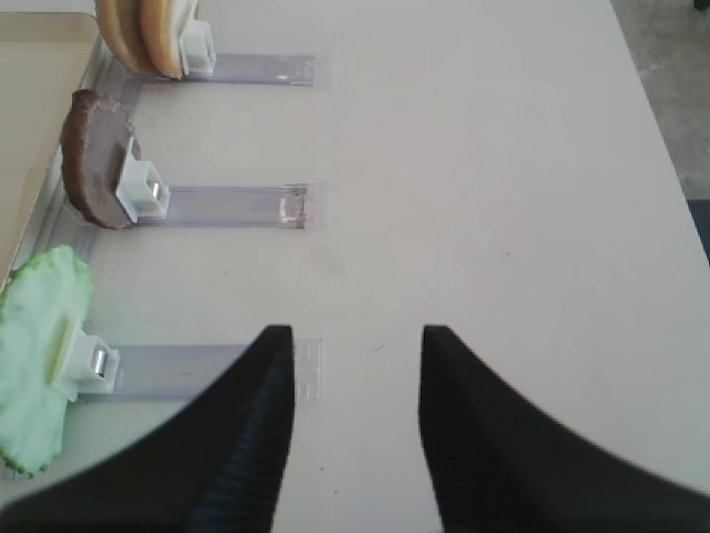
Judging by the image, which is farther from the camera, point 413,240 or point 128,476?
point 413,240

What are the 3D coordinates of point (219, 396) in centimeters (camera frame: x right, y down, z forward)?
(-2.2, 2.4, 8.7)

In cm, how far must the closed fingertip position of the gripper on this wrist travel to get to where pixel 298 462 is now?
21.7

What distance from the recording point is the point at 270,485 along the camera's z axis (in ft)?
0.320

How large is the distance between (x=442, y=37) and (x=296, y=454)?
0.387 m

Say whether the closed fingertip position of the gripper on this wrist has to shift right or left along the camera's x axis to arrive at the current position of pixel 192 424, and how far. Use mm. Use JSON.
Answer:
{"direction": "left", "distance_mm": 23}

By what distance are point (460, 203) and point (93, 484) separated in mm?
368

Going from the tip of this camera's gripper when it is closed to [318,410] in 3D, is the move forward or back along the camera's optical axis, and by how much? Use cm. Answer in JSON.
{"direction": "forward", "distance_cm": 20.6}

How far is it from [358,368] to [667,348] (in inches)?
7.86

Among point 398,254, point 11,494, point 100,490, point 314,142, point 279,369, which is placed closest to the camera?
point 100,490

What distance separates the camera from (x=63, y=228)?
0.392 metres

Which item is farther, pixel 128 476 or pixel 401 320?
pixel 401 320

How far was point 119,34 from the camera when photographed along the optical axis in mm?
404

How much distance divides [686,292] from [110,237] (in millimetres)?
403

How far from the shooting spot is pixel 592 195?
41.4cm

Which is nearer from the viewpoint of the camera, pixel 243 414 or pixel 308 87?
pixel 243 414

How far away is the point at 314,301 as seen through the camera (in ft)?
1.197

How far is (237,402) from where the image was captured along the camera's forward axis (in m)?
0.085

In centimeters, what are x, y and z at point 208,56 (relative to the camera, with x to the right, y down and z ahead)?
(-12.8, -16.5, 46.5)

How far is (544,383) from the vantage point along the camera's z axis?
1.113ft

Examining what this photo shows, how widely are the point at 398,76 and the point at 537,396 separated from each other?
0.293 meters

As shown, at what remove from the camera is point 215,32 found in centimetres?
50.7

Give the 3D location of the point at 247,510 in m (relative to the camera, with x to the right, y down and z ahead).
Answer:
(-0.016, 0.037, 0.077)

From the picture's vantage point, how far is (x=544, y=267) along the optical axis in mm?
382

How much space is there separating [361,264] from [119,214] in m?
0.166

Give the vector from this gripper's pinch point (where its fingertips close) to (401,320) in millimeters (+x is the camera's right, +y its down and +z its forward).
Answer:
(29, 22, 237)

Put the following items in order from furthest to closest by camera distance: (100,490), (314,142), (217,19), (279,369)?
(217,19)
(314,142)
(279,369)
(100,490)
